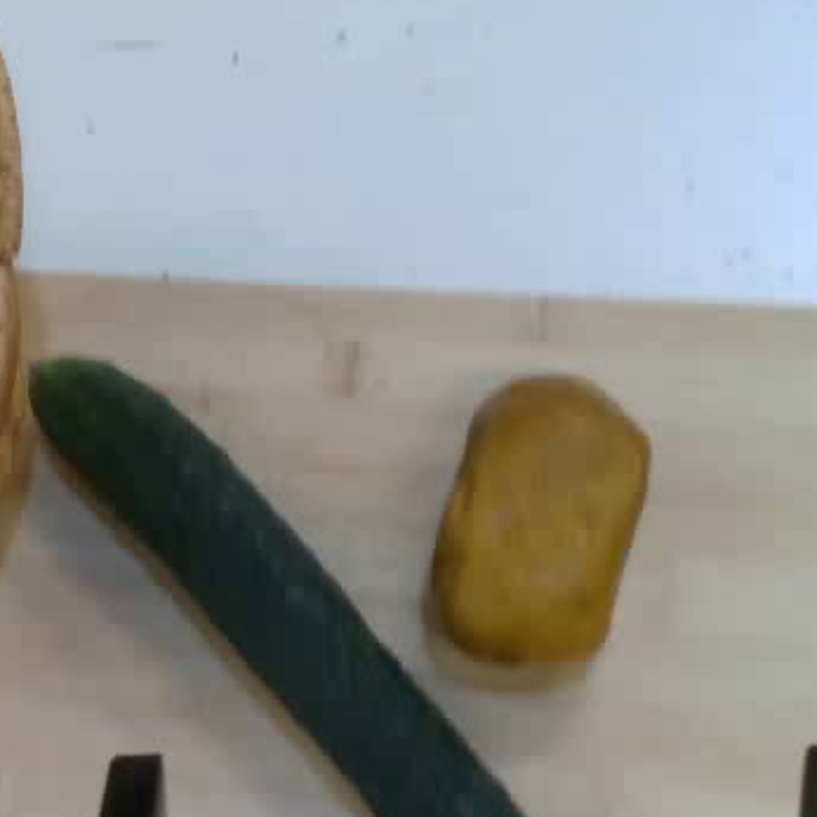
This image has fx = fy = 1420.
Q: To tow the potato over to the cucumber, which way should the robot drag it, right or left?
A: left
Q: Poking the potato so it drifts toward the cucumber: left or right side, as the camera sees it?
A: right
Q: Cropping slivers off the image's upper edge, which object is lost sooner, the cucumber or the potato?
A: the potato
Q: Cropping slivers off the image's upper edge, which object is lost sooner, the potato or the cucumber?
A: the potato
